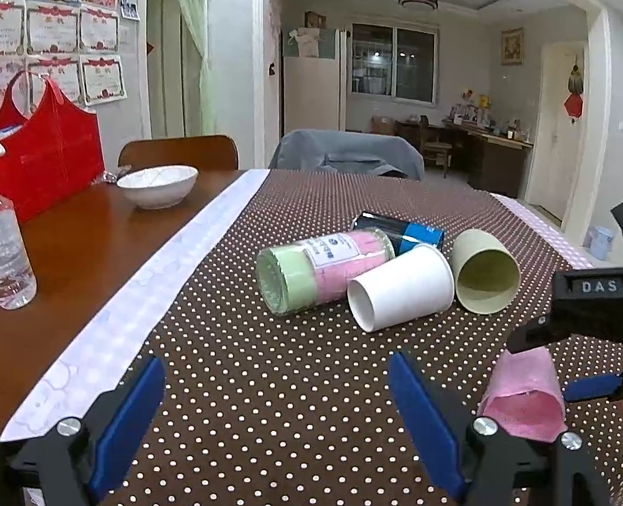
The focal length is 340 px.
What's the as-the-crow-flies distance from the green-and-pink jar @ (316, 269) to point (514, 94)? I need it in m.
4.851 metres.
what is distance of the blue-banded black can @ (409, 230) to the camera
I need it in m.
0.380 metres.
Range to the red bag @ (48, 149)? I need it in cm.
59.2 centimetres.
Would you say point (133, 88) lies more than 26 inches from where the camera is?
Yes.
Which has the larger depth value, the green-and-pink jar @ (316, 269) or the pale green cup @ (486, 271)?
The pale green cup.
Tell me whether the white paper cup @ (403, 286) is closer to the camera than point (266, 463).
No.
